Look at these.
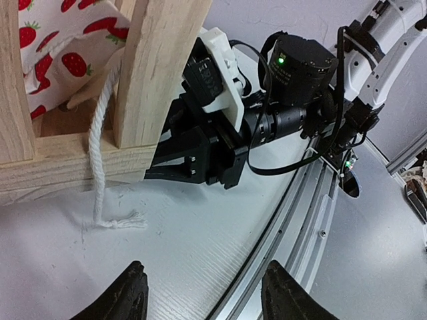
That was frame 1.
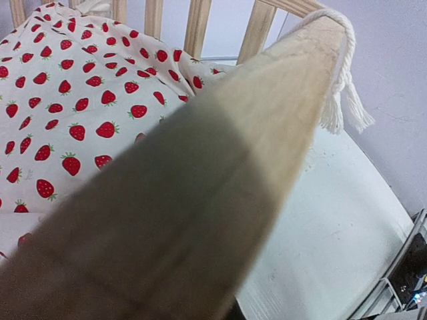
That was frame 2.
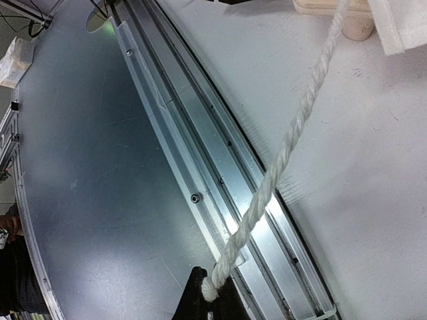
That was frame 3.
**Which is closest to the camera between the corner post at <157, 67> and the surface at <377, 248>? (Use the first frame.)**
the corner post at <157, 67>

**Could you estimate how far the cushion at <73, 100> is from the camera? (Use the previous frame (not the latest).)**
approx. 21.0 centimeters

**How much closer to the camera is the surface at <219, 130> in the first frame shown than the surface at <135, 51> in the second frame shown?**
7.0 centimeters

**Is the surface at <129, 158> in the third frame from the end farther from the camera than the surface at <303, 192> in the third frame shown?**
no

